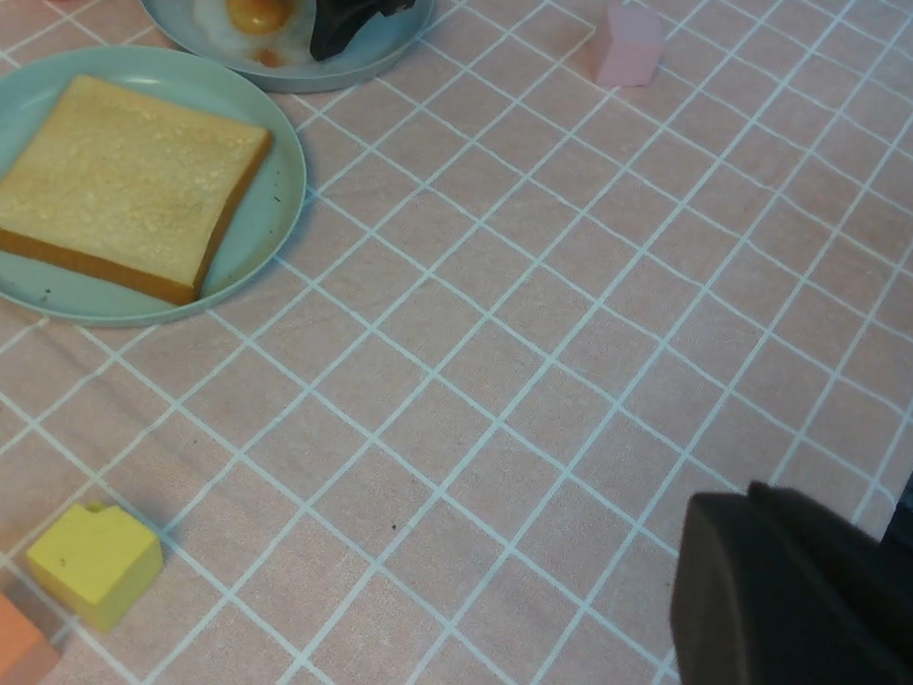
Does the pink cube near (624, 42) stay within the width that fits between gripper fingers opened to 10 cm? Yep.
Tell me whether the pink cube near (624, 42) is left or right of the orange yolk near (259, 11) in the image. Right.
